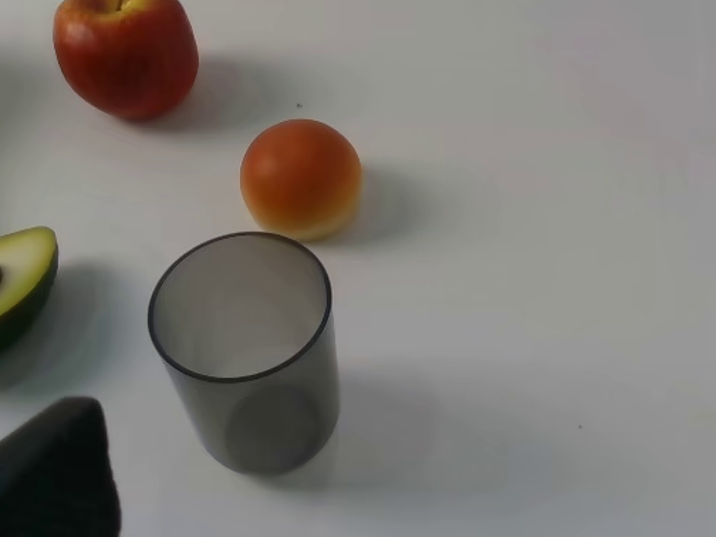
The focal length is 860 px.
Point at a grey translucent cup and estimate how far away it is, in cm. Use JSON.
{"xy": [247, 345], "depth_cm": 39.6}
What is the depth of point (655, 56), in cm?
56.8
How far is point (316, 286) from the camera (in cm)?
34.3
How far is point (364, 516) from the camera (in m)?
0.370
